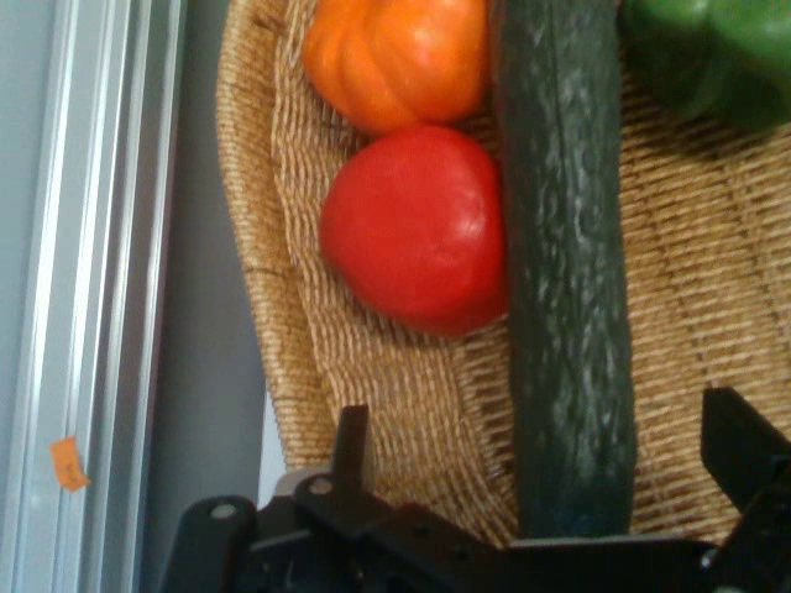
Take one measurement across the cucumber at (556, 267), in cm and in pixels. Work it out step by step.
Real size ≈ 3.2 cm
Opposite edges: (510, 270), (623, 265)
Size in the image = √((623 - 510)² + (270 - 265)²) = 113 px
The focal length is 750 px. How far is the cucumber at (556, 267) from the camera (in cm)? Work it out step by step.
Depth = focal length · real size / size in the image = 750 · 3.2 / 113 = 21.2 cm
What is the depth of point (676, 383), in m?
0.267
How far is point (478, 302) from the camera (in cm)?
24.3
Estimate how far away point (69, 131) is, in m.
0.476
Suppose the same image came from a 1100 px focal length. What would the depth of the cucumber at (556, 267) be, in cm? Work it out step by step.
Depth = focal length · real size / size in the image = 1100 · 3.2 / 113 = 31.2 cm
